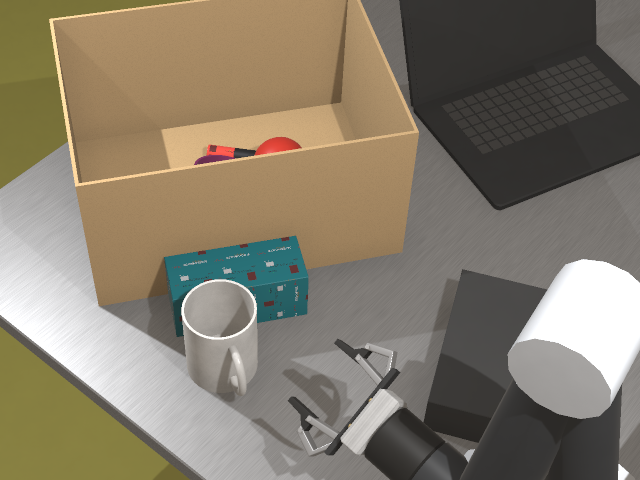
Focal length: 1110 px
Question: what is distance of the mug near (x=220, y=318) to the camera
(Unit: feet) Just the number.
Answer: 4.4

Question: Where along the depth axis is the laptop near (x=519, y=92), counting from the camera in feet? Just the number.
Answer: 5.5

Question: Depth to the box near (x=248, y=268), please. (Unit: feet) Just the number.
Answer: 4.4

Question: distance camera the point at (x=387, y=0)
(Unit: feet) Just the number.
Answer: 6.0

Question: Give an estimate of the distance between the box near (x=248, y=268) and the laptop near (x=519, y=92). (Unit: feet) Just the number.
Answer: 1.8

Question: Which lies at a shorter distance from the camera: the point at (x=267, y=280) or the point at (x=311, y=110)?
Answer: point at (x=267, y=280)

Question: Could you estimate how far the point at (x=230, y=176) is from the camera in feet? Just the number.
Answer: 4.2

